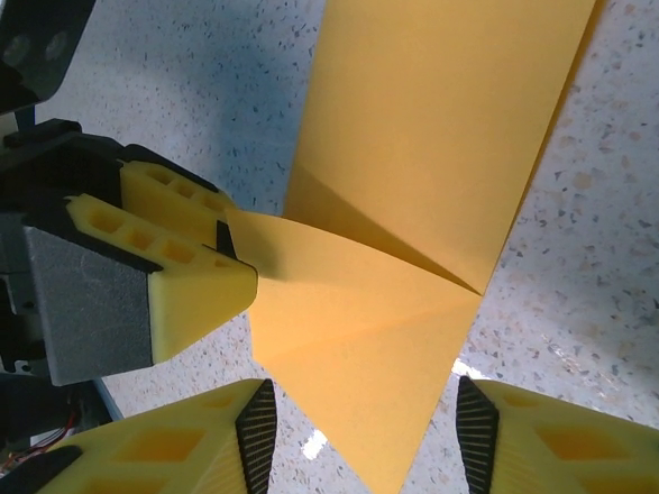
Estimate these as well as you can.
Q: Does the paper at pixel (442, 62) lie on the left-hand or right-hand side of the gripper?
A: Right.
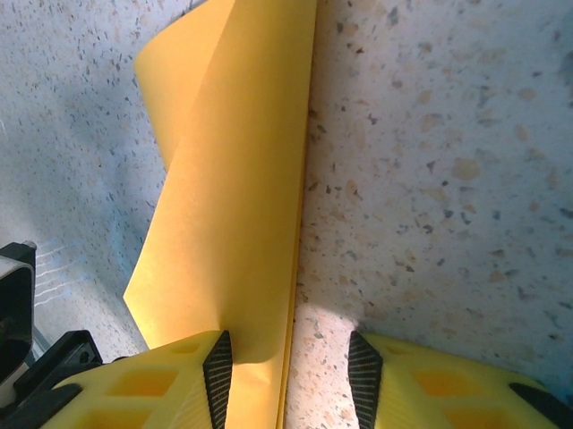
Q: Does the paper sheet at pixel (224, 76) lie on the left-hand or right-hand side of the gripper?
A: Left.
